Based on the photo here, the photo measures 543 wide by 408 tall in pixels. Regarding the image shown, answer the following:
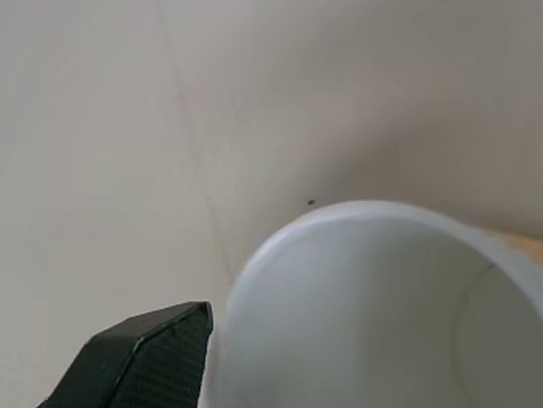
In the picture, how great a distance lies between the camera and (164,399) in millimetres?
80

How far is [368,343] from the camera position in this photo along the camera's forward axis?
111mm

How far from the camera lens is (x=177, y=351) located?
0.085 m

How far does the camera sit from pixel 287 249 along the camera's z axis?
0.098 m

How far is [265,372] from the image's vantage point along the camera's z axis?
102mm

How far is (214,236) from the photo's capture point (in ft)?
0.779

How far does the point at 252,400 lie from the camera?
0.102 meters

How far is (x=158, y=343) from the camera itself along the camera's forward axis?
7.9 centimetres

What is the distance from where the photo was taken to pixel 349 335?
0.108 metres
